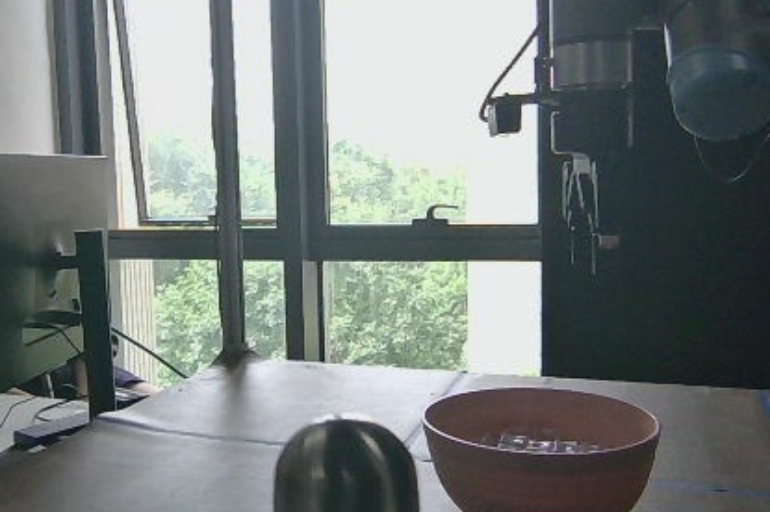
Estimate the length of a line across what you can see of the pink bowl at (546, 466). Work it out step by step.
Real size ≈ 16.7 cm
Edges: (435, 467), (650, 467)
Size in the image = 650 - 435 = 215 px
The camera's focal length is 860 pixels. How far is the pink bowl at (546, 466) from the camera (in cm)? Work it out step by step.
Distance = focal length * real size / size in the image = 860 * 16.7 / 215 = 66.8 cm
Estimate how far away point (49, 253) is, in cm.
130.1
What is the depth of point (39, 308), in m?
1.28
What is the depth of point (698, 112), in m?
0.69
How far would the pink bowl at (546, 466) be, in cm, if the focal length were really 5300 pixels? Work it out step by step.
Distance = focal length * real size / size in the image = 5300 * 16.7 / 215 = 411.7 cm
